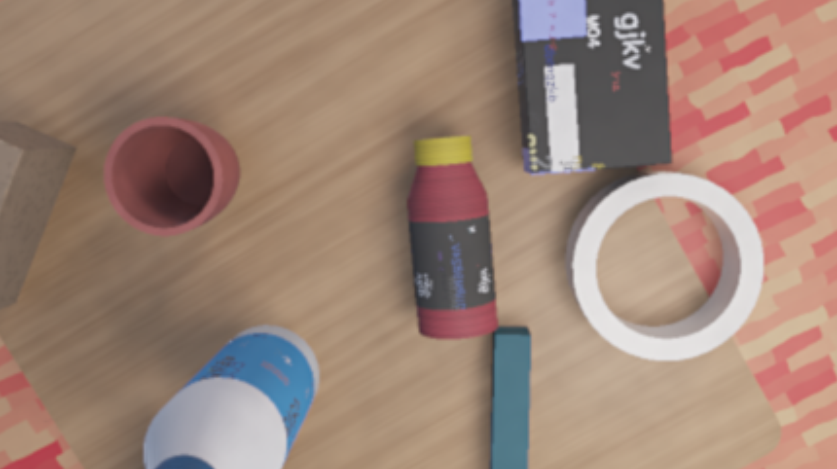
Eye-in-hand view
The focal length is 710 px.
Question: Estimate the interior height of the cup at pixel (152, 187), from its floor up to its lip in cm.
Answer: 5.1 cm

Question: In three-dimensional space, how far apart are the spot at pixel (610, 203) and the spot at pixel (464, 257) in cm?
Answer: 8.2 cm

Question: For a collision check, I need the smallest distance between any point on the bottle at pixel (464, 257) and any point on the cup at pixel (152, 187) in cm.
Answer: 8.8 cm

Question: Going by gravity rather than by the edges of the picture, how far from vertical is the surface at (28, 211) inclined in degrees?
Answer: 0°

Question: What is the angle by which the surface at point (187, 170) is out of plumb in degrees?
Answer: 90°

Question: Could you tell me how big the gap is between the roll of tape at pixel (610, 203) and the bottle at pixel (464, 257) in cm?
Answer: 4.1 cm

